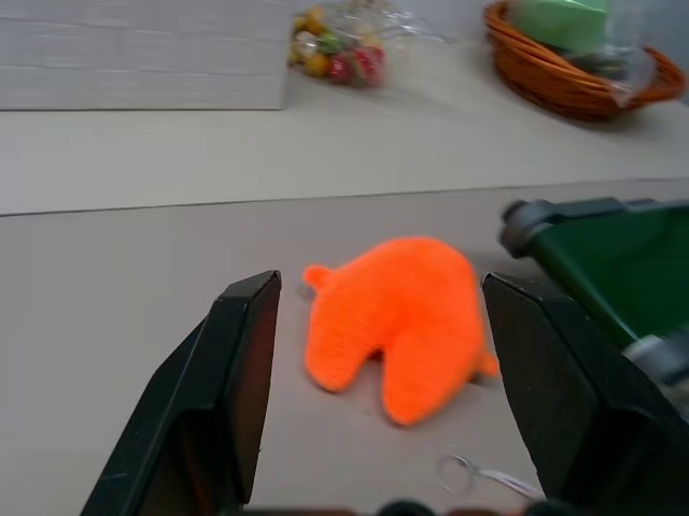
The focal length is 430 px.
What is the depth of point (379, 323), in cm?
20.9
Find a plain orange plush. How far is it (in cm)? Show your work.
Location: (404, 323)
Opposite edges: (375, 246), (414, 424)
Size in pixels = sqrt((414 - 375)^2 + (424 - 246)^2) = 182 px
Physical size ≈ 9.3 cm
Depth = focal length * physical size / size in pixels = 430 * 9.3 / 182 = 22.0 cm
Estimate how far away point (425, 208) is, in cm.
33.4
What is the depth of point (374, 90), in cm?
47.0
